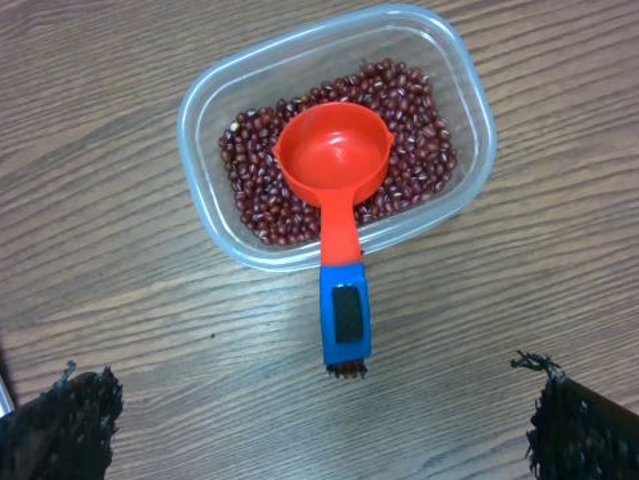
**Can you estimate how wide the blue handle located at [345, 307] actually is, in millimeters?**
Approximately 22 mm

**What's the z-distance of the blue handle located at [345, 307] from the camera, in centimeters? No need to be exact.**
Approximately 20 cm

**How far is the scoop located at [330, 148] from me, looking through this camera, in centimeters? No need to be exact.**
Approximately 26 cm

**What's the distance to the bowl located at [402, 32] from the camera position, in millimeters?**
Approximately 234 mm

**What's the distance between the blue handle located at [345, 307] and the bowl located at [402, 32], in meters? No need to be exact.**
Approximately 0.15 m

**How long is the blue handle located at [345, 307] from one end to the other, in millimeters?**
Approximately 43 mm

